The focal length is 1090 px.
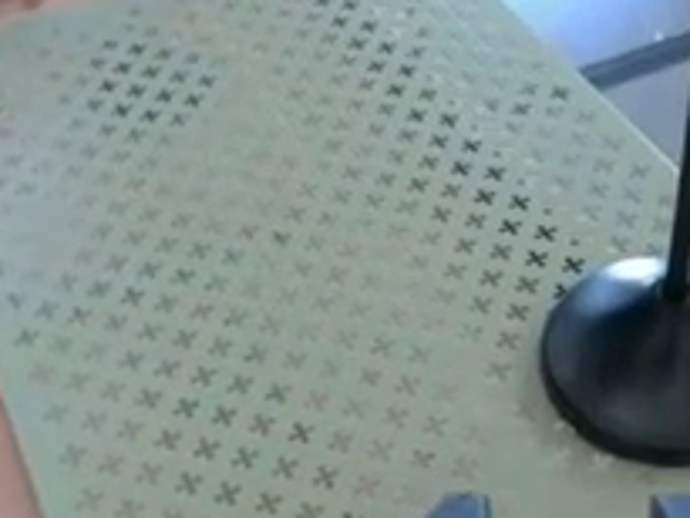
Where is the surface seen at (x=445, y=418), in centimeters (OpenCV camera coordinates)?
(2.7, 4.2, 28.8)

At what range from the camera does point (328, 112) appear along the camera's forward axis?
0.385 meters

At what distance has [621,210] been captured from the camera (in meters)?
0.336

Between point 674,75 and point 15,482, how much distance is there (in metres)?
1.692

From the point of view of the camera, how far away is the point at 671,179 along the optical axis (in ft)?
1.125

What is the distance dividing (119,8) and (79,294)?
5.90 inches

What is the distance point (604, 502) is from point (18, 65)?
0.274 m

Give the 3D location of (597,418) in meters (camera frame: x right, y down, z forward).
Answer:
(0.065, 0.041, 0.274)

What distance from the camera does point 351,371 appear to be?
30.3cm

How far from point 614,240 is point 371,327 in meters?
0.079

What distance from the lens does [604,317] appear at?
28.2 cm

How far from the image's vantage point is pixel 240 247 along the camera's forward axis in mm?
343

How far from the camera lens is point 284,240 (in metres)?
0.345

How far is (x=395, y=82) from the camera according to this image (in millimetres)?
393

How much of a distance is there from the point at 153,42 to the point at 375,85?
89 millimetres

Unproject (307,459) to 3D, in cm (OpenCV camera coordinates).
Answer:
(-0.9, 5.2, 28.4)

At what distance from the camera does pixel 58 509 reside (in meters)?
0.283
